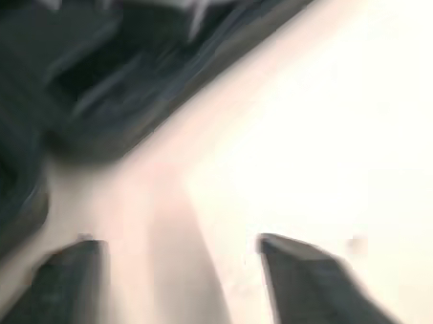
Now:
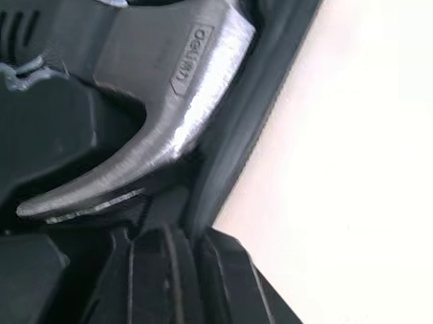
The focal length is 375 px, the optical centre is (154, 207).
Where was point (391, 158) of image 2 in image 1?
[361, 94]
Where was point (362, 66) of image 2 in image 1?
[364, 34]
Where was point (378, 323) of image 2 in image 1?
[313, 186]
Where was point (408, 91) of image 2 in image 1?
[388, 60]
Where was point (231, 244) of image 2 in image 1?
[249, 43]
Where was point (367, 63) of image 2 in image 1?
[368, 33]
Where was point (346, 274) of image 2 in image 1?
[303, 149]
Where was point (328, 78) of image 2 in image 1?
[339, 31]
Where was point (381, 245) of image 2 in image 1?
[334, 141]
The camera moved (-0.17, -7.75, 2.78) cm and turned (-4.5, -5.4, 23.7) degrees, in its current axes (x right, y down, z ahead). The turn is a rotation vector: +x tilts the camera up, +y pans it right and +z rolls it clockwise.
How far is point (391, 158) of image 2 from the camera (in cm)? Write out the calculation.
Match in image 1: (361, 94)
Lens distortion: small
Without the rotation = (361, 94) rotated by (4.5, 5.4, -23.7) degrees = (341, -34)
Shift in y = -34 − 158 = -192 px
Pixels from centre = -34 − 207 = -241 px
Depth = (focal length × move down − pixels from centre × move ahead) ÷ shift = (375 × (-7.75) − (-241) × 2.78) ÷ (-192) = (-2906.25 − (-669.98)) ÷ (-192) = -2236.27 ÷ (-192) = 11.6 cm
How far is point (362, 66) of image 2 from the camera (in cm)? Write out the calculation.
Match in image 1: (364, 34)
Lens distortion: small
Without the rotation = (364, 34) rotated by (4.5, 5.4, -23.7) degrees = (319, -99)
Shift in y = -99 − 66 = -165 px
Pixels from centre = -99 − 207 = -306 px
Depth = (focal length × move down − pixels from centre × move ahead) ÷ shift = (375 × (-7.75) − (-306) × 2.78) ÷ (-165) = (-2906.25 − (-850.68)) ÷ (-165) = -2055.57 ÷ (-165) = 12.5 cm
